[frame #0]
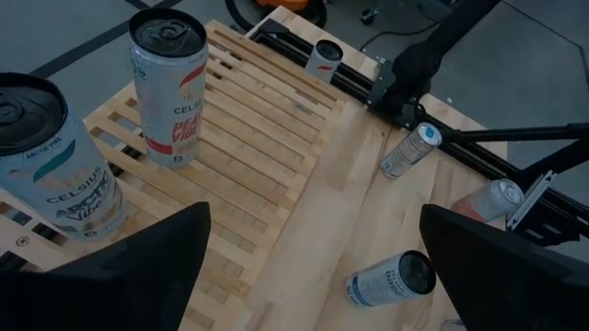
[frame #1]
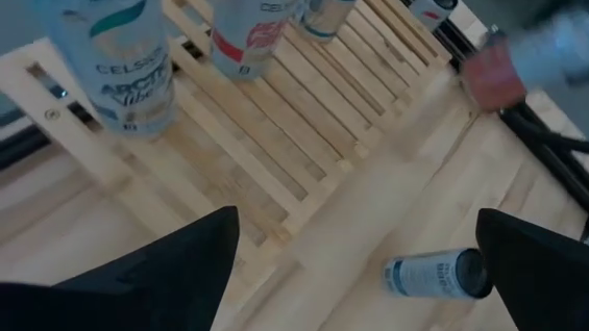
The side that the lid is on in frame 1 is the right.
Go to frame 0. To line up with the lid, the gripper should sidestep left.
